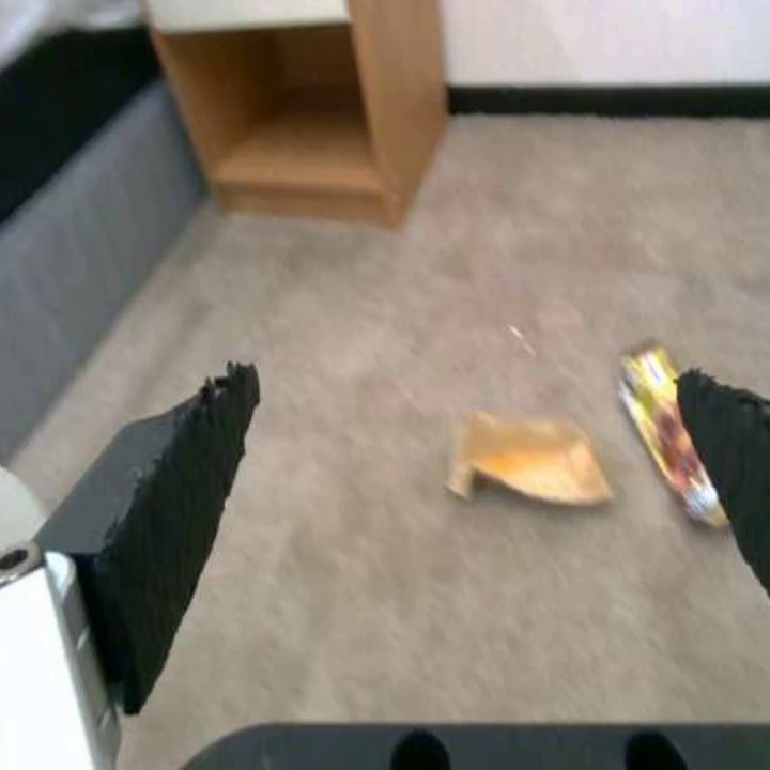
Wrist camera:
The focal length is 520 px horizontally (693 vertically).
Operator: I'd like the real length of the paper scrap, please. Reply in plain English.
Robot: It's 0.162 m long.
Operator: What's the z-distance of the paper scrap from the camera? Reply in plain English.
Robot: Estimated at 0.577 m.
